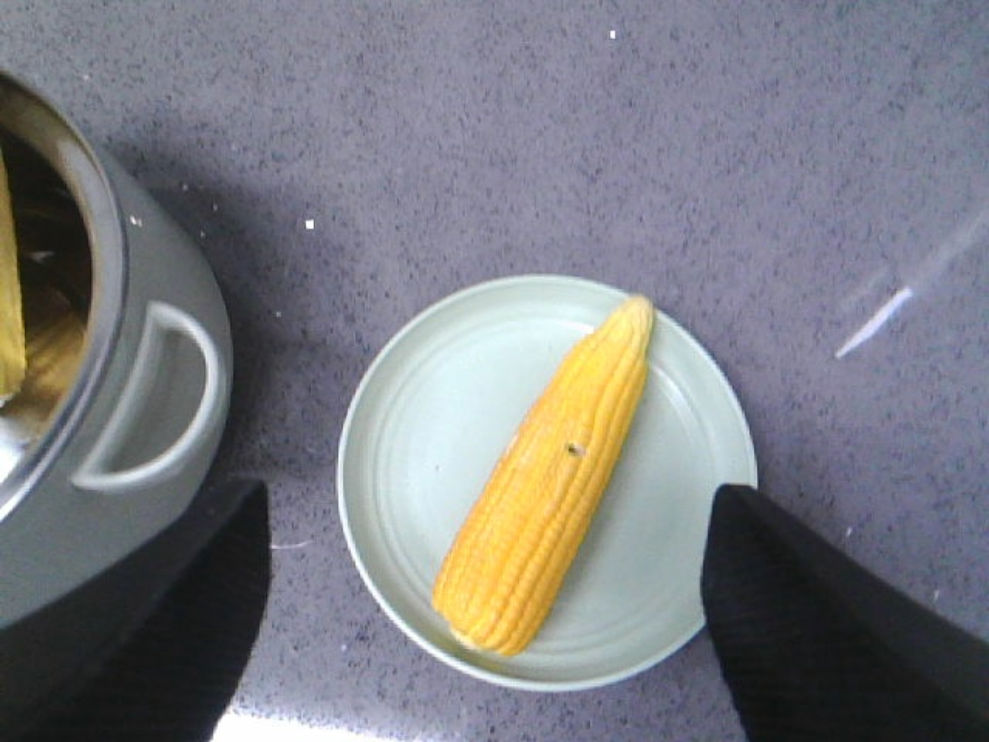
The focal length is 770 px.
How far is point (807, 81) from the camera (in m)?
0.47
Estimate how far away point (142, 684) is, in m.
0.08
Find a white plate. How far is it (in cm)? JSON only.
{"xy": [438, 408], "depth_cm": 38.9}
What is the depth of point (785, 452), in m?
0.39
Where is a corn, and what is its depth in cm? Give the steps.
Position in the image: (519, 537)
Endpoints: (468, 643), (640, 297)
Size in pixels = sqrt((640 - 468)^2 + (643 - 297)^2) = 386 px
Real size: about 17.7 cm
Distance from the camera = focal length * real size / size in pixels = 770 * 17.7 / 386 = 35.3 cm
